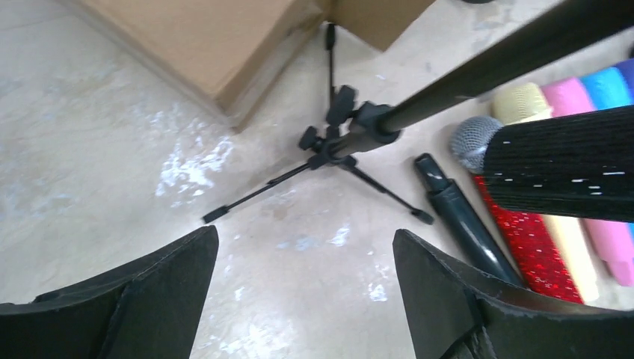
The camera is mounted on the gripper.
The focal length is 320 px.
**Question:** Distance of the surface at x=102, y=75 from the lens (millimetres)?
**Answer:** 275mm.

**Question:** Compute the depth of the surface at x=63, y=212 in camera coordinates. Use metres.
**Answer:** 0.269m.

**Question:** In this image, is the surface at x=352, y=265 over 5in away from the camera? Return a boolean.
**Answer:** True

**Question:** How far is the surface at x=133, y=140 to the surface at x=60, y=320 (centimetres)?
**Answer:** 25.7cm.

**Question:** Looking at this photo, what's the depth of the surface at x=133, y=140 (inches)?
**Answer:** 11.0in.

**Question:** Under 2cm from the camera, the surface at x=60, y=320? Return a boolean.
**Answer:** False

